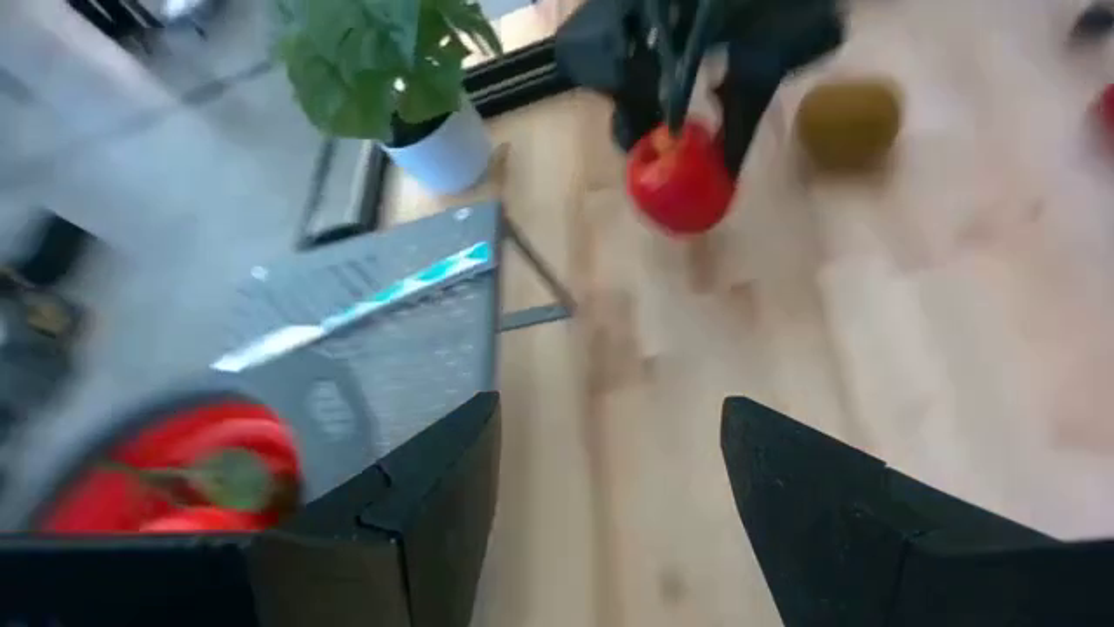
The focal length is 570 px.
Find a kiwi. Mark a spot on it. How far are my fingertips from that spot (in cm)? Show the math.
Where the fingertips would meet: pixel (614, 417), depth ≈ 11.0 cm
Kiwi: pixel (848, 112), depth ≈ 39.2 cm
Forward = object depth - fingertip depth = 39.2 - 11.0 = 28.2 cm
Right of the fingertips ≈ 19.0 cm
Down from the fingertips ≈ -16.3 cm
Straight-line distance = √(forward² + right² + down²) = √(28.2² + 19.0² + (-16.3)²) = 37.7 cm
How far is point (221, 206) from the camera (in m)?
2.479
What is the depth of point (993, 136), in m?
0.394
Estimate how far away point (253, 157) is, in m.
2.583
